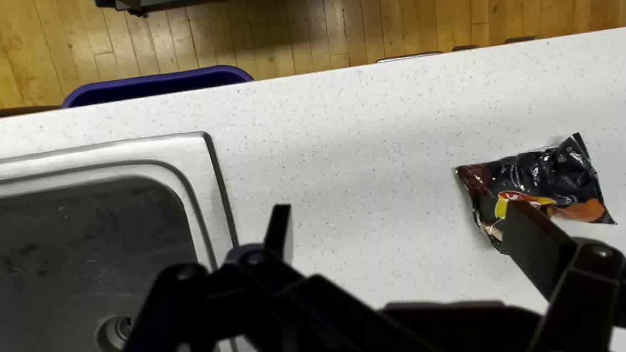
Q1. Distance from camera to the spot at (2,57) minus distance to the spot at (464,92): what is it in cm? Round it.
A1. 84

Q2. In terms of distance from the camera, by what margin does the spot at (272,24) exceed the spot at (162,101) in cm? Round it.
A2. 90

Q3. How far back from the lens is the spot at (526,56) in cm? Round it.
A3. 44

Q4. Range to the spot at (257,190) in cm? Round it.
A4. 46

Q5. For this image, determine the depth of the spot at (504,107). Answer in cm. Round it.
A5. 46

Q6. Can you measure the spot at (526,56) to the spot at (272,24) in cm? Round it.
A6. 103

